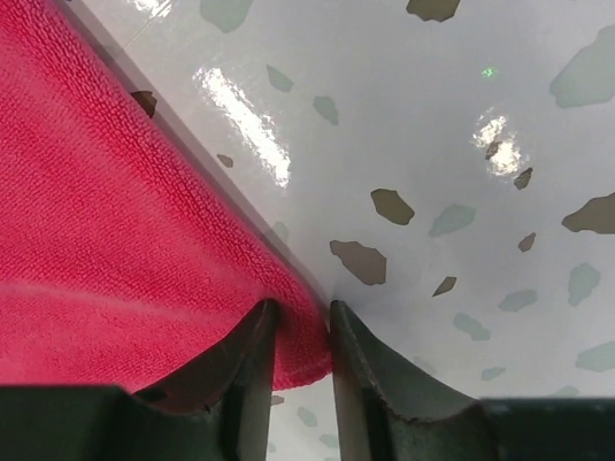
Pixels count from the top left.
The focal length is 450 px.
Input: what is distance between pixel x=470, y=283 and pixel x=89, y=316
Answer in millimeters. Tell me briefly.
Output: 129 mm
Input: what is distance between pixel x=427, y=68 and pixel x=366, y=417
Answer in millimeters. Tell me briefly.
Output: 85 mm
Input: what is distance between pixel x=169, y=273 and pixel x=538, y=232
Answer in millimeters. Tell me briefly.
Output: 111 mm
Input: Please tell me the depth of pixel x=169, y=273 as seen from the camera. Answer in millimeters. Tell me briefly.
Output: 143 mm, roughly.
Input: Does pixel x=89, y=316 or pixel x=427, y=68 sit farther from the camera? Tell me briefly.
Output: Pixel x=89, y=316 sits farther back.
